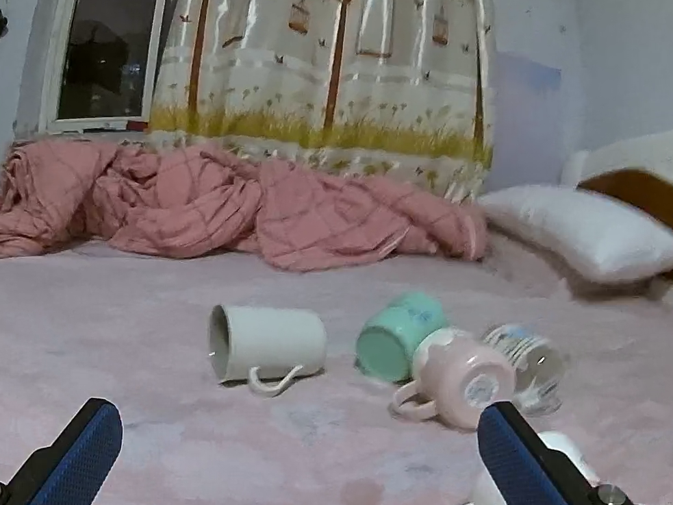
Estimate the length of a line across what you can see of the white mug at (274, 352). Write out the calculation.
Actual size ≈ 13.1 cm
Edges: (209, 348), (326, 356)
Apparent size = √((326 - 209)² + (356 - 348)²) = 117 px
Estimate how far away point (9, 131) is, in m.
1.28
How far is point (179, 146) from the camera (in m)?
1.28
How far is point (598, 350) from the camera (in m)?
0.56
